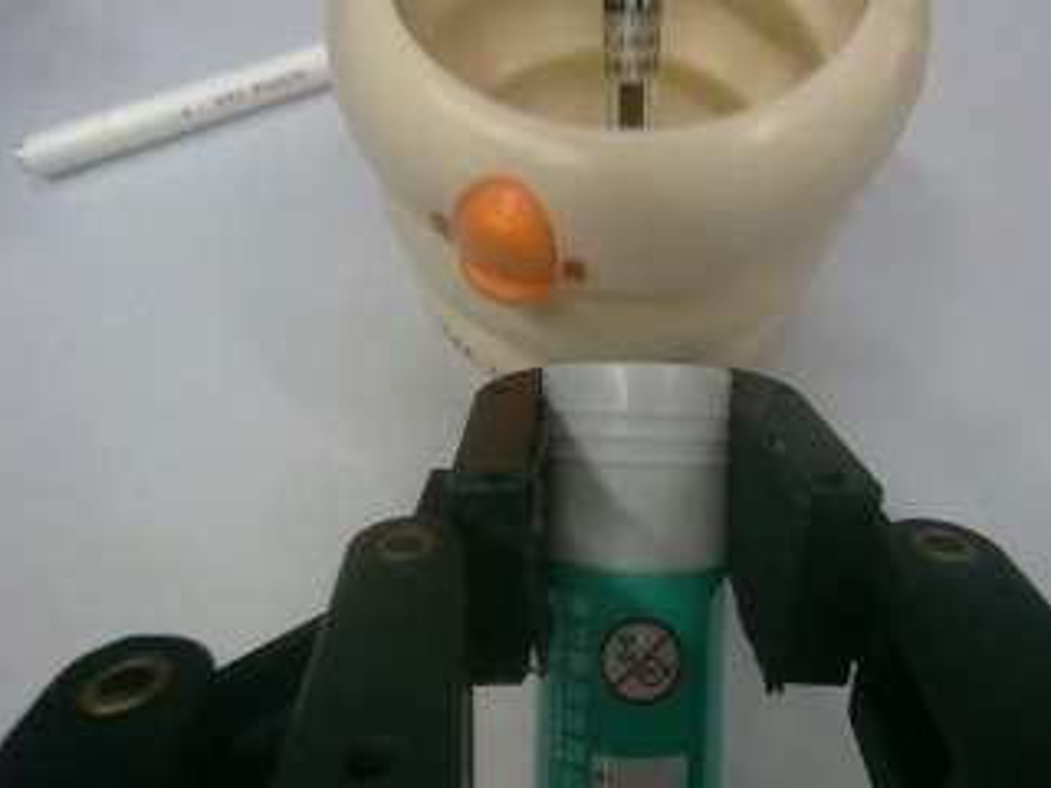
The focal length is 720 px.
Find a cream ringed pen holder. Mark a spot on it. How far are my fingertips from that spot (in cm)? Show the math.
Where the fingertips would meet: at (617, 434), depth ≈ 11.2 cm
Cream ringed pen holder: at (625, 244), depth ≈ 10.4 cm
Ahead = object depth - fingertip depth = 10.4 - 11.2 = -0.8 cm
Right of the fingertips ≈ 0.1 cm
Down from the fingertips ≈ -2.8 cm
Distance = √(ahead² + right² + down²) = √((-0.8)² + 0.1² + (-2.8)²) = 2.9 cm
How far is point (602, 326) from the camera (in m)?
0.132
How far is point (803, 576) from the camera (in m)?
0.072
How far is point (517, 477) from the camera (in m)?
0.074
